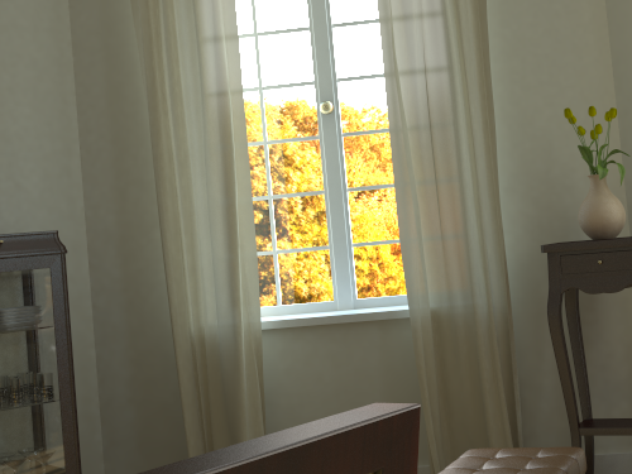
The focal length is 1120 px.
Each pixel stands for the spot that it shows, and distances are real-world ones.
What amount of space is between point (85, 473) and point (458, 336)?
1.98 m

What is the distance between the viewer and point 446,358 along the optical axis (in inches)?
211

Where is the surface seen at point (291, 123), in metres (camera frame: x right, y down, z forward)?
(-0.13, -0.60, 5.89)

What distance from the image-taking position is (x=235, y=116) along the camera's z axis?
17.8 feet

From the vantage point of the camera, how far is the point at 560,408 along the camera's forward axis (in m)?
5.39

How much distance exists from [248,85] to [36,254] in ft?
5.11

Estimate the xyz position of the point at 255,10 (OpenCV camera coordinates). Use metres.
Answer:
(-0.32, -1.20, 5.92)

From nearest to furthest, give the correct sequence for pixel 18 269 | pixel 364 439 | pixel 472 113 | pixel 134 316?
pixel 364 439, pixel 18 269, pixel 472 113, pixel 134 316

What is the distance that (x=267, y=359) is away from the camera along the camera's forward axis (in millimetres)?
5603

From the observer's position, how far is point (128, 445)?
5710mm

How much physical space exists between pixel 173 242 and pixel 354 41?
1431 millimetres

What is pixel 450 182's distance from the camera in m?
5.28

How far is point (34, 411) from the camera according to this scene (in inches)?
195

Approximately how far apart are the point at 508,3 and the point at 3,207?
105 inches

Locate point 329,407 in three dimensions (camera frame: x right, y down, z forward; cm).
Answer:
(7, 83, 556)

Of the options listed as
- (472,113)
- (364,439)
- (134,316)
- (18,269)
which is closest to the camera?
(364,439)

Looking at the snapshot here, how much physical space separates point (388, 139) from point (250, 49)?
2.89 feet

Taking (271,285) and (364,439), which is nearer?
(364,439)

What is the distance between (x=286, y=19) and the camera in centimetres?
589

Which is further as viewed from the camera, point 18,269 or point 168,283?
point 168,283

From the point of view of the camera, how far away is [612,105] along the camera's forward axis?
17.5ft

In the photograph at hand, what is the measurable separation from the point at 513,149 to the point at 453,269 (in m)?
0.67

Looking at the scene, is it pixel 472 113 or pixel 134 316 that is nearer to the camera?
pixel 472 113
